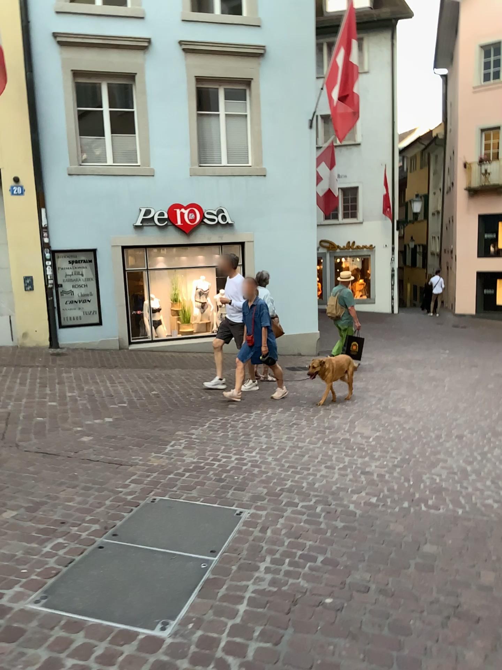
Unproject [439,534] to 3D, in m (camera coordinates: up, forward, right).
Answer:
(-1.19, 3.21, 1.09)

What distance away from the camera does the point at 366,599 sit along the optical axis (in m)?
2.48

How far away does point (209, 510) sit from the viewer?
3328mm

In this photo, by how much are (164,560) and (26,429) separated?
2454 mm

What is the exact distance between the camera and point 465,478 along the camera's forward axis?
13.8 feet

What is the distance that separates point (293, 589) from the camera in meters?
2.52

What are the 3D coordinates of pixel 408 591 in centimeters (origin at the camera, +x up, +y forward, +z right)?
(-122, 257, 73)

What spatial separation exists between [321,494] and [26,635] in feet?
6.85

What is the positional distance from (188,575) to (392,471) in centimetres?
218

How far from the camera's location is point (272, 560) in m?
2.78

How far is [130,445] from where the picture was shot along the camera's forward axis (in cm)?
445

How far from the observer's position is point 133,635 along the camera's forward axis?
84.1 inches

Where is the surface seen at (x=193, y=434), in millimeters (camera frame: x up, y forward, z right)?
(-933, 4863, -493)

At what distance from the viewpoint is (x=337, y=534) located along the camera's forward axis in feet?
10.2

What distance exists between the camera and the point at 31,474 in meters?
3.70
